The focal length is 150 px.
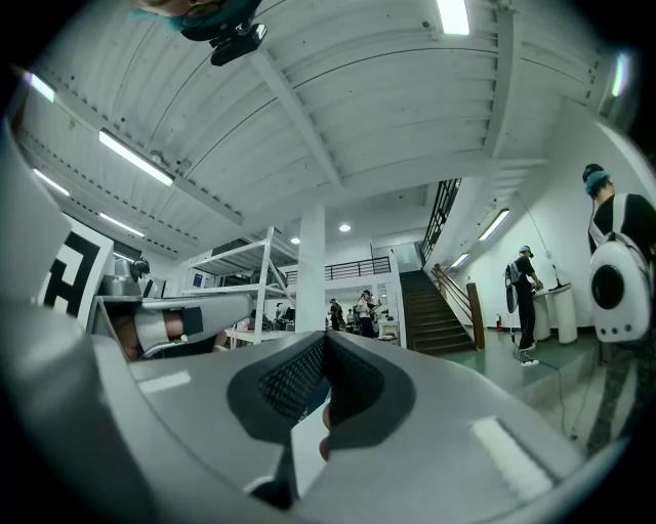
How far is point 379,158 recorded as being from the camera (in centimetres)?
166.4

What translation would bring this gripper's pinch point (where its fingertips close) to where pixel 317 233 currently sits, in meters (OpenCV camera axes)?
(-0.159, -0.330, 1.769)

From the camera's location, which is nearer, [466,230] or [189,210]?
[189,210]

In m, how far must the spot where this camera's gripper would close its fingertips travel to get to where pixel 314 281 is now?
1.540

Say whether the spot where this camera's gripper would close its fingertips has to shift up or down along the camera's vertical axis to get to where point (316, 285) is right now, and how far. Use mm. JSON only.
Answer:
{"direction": "down", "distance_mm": 254}

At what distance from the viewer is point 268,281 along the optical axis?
1.497 meters

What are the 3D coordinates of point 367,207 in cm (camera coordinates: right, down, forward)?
(158.8, -213.9, 646.3)

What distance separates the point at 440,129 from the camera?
120.4 centimetres

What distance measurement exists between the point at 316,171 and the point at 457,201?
8.632 feet

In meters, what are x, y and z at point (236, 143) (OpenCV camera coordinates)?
(-1.078, -1.289, 1.375)

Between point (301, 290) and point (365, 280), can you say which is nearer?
point (301, 290)

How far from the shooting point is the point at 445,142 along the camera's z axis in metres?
1.338

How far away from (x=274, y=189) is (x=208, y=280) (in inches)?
211.62

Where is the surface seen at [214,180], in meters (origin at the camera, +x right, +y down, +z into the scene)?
(-1.676, -1.098, 1.801)

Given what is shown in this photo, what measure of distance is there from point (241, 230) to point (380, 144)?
2.723 metres

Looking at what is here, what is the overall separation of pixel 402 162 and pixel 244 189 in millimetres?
2249

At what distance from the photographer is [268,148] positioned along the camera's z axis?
1.509 m

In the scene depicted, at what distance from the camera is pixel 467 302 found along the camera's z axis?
2.809 metres

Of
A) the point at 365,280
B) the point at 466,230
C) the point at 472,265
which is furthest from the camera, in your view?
the point at 365,280

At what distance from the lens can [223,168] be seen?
64.93 inches

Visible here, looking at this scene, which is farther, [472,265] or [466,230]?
[472,265]

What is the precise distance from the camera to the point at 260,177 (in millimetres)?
1887

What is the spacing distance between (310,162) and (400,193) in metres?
5.175

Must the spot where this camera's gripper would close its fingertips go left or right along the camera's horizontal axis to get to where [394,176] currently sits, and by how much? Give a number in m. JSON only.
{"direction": "right", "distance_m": 0.784}

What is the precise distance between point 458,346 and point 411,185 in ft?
10.175

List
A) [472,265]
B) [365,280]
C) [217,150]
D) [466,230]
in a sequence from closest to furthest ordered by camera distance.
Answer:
[217,150]
[466,230]
[472,265]
[365,280]

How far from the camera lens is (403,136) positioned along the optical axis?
137.2cm
